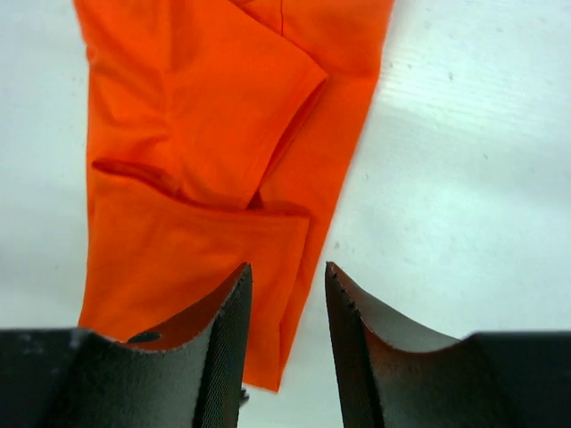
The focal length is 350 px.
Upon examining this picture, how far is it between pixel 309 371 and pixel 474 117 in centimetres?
27.3

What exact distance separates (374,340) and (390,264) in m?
0.24

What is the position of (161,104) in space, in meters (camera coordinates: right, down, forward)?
(-0.105, -0.092, 0.279)

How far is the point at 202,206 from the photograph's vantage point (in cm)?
29.8

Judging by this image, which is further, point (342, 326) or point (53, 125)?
point (53, 125)

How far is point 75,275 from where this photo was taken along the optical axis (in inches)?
14.52

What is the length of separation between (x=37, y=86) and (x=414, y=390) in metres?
0.38

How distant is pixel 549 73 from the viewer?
235mm

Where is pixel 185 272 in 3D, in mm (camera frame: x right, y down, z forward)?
(-99, 49, 324)

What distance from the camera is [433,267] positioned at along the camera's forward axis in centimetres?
29.3

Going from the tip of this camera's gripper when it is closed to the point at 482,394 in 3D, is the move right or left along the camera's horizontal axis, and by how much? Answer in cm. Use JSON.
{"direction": "right", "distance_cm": 2.0}

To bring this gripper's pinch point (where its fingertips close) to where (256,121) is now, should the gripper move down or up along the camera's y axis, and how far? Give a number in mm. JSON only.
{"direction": "up", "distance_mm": 94}

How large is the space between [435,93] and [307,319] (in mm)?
221

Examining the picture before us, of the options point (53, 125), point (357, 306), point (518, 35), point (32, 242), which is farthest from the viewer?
point (32, 242)

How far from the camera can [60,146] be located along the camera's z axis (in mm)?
324

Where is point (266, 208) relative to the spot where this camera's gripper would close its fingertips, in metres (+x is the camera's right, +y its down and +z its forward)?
(-0.021, -0.028, 0.147)

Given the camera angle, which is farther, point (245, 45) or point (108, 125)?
point (108, 125)

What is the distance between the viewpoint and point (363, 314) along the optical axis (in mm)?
89

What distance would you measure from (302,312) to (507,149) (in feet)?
0.71

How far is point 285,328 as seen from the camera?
1.093ft

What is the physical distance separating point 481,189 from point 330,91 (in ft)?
0.45

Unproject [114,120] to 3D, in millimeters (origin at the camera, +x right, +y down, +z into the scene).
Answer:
(-150, -83, 293)

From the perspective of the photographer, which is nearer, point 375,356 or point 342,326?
point 375,356

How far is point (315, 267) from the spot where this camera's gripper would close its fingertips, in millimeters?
163

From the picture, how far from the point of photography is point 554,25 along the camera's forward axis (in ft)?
0.74

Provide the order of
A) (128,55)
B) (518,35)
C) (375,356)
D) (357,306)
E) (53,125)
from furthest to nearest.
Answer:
1. (53,125)
2. (128,55)
3. (518,35)
4. (357,306)
5. (375,356)

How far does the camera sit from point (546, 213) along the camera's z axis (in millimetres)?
263
